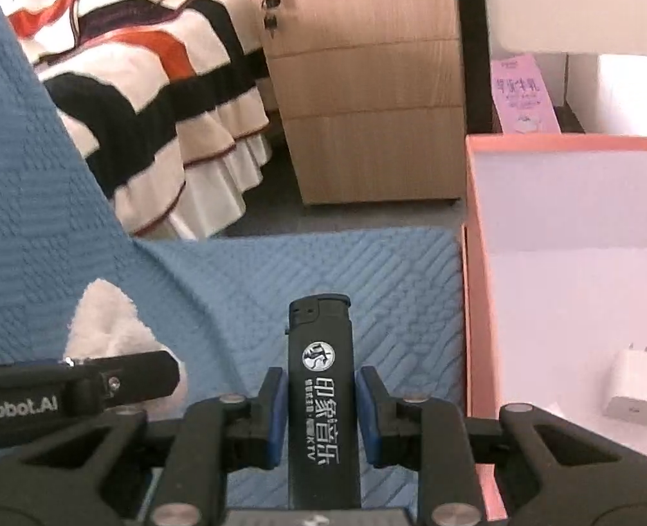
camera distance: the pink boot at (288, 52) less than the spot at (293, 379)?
There isn't a pink boot in this view.
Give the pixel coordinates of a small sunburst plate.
I can't spot any small sunburst plate.
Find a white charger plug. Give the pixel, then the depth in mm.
(635, 385), 262 mm
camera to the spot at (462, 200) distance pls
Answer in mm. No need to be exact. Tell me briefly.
1144 mm, roughly.
